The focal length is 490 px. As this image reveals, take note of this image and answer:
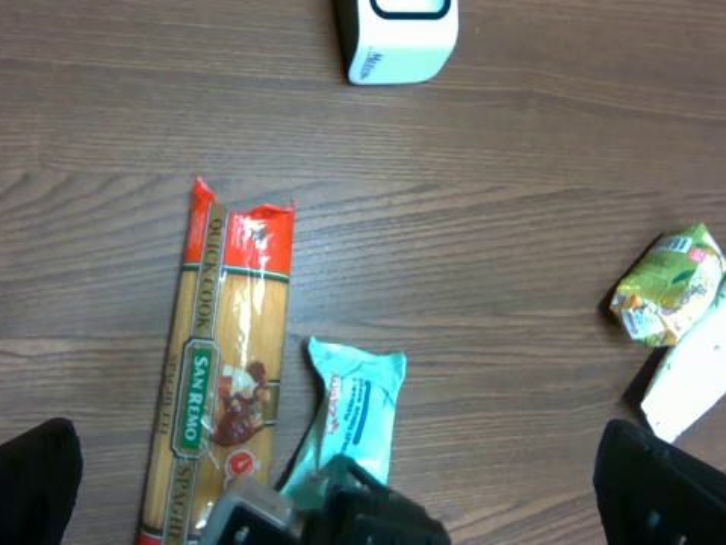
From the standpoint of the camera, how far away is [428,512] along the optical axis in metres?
0.405

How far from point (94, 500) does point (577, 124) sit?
0.546m

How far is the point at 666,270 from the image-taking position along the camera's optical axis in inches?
18.87

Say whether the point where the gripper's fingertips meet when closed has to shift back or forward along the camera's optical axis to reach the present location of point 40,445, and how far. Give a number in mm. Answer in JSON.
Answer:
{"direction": "back", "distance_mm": 17}

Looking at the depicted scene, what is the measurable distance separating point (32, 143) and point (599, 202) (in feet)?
1.684

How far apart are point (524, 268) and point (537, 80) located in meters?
0.198

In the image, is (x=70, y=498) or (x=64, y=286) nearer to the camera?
(x=70, y=498)

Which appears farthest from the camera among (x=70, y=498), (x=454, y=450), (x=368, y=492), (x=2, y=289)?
(x=454, y=450)

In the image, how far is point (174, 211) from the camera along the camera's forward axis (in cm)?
37.6

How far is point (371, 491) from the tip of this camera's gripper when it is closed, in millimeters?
232

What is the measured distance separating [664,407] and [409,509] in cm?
29.3

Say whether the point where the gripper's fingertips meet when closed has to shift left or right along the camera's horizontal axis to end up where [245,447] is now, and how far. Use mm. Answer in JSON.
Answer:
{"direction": "left", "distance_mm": 73}

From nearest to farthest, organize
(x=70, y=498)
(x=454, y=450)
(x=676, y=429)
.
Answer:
(x=70, y=498) < (x=454, y=450) < (x=676, y=429)

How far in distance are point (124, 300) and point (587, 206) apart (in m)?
0.438

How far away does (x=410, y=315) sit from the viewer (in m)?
0.426

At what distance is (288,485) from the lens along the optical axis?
366 millimetres

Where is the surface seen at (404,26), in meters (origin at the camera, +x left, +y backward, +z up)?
(-0.033, -0.396, 0.197)

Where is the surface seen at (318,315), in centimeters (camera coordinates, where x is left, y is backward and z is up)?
(3.7, -40.0, -3.5)

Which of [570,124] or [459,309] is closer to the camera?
[459,309]

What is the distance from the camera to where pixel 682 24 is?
1.947 feet

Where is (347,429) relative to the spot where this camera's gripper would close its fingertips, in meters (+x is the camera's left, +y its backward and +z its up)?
(0.005, -0.271, -0.083)

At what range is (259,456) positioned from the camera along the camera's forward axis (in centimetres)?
33.7

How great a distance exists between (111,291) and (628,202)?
49.9cm

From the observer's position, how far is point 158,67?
390mm

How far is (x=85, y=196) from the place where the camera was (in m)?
0.357

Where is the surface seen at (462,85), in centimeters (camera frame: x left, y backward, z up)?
(-9.5, -48.1, 18.0)

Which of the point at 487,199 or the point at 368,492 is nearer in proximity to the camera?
the point at 368,492
